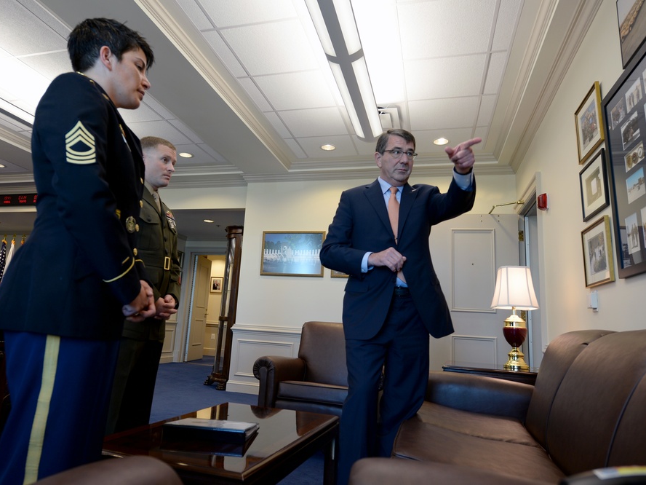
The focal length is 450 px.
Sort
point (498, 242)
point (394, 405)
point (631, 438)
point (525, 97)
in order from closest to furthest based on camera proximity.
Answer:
point (631, 438), point (394, 405), point (525, 97), point (498, 242)

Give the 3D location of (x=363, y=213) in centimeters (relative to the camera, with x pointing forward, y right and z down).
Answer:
(202, 18, -13)

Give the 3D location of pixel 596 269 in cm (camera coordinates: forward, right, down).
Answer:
(253, 152, 15)

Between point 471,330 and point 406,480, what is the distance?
4564 millimetres

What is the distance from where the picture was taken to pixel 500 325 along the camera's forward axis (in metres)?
4.78

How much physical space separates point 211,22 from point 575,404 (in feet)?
10.4

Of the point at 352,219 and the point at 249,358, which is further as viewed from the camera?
the point at 249,358

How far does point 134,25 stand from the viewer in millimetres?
3004

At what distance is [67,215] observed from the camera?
98cm

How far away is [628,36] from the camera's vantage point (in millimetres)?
2091

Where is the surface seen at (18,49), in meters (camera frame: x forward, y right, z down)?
(3.60, -2.51, -1.59)

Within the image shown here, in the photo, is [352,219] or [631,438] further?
[352,219]

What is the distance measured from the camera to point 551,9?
282 cm

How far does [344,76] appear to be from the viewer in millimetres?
3344

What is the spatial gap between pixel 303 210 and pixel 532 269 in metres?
2.79

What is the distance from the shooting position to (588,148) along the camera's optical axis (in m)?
2.64

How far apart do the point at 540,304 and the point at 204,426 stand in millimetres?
3767

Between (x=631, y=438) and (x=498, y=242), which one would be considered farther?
(x=498, y=242)

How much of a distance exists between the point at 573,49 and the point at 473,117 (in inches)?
58.4

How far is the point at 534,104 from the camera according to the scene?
12.6 feet

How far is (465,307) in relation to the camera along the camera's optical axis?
16.2 feet

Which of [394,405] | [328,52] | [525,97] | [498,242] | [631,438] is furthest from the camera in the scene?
[498,242]

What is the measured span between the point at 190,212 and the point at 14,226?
4.49m
